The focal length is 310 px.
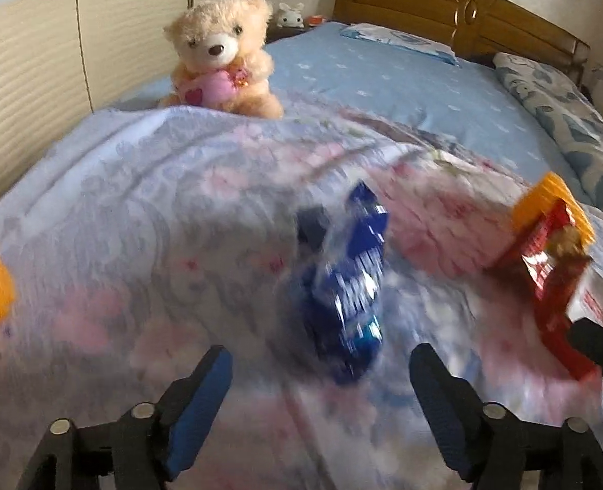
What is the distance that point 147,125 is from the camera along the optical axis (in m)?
0.33

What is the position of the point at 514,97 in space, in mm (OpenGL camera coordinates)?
(962, 707, -1095)

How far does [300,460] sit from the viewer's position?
4.58 inches

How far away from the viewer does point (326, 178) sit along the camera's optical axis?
0.27 metres

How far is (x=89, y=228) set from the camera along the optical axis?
212 mm

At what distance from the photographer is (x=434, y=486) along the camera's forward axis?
105 mm

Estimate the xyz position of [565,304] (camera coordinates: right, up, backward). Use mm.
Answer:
(175, -36, -152)

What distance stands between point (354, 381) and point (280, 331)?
0.157ft

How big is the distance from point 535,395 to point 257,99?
45.0 cm

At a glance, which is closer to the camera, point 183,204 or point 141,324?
point 141,324

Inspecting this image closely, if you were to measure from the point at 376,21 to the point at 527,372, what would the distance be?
7.299ft

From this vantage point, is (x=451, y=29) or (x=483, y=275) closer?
(x=483, y=275)

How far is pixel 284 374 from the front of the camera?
0.15m

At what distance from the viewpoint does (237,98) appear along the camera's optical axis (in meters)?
0.39

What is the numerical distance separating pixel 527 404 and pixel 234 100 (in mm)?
441

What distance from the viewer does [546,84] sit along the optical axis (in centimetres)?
118.4

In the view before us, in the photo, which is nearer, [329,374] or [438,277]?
[329,374]
